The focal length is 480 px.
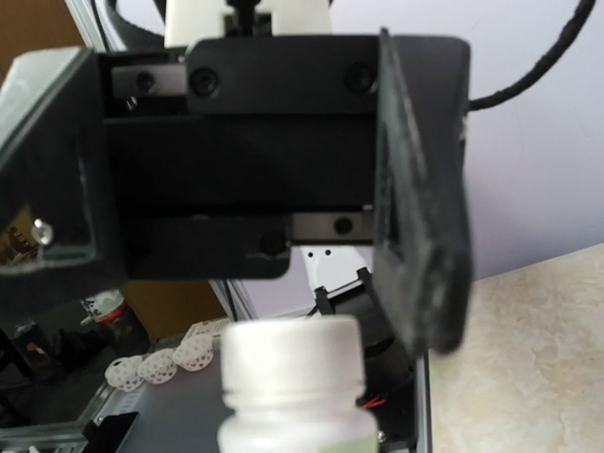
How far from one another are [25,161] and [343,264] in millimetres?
400

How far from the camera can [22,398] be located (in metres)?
2.67

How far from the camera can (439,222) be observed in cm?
6.2

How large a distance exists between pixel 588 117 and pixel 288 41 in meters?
0.62

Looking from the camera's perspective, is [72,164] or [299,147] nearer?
[72,164]

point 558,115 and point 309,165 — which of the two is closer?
point 309,165

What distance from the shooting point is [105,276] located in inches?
4.80

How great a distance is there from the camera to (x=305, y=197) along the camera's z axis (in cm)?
13.2

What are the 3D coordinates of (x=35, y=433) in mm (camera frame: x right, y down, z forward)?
(-434, 343, 702)

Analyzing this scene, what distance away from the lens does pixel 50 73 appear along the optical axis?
99mm

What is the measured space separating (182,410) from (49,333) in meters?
2.87

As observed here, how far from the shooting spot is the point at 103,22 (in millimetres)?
611

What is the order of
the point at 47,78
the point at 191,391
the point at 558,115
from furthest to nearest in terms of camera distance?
1. the point at 191,391
2. the point at 558,115
3. the point at 47,78

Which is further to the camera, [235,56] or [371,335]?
[371,335]

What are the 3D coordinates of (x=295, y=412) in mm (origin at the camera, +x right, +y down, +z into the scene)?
(0, 29, 72)

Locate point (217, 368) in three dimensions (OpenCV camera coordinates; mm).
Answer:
(-124, 220, 728)

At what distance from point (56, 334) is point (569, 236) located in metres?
3.21

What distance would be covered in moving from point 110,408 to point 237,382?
772 millimetres

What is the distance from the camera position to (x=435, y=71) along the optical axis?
9.2cm

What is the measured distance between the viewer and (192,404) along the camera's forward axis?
0.67m

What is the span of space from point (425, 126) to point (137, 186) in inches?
3.34

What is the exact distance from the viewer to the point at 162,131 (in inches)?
4.93

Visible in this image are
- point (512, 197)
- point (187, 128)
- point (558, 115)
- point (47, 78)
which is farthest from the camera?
point (512, 197)
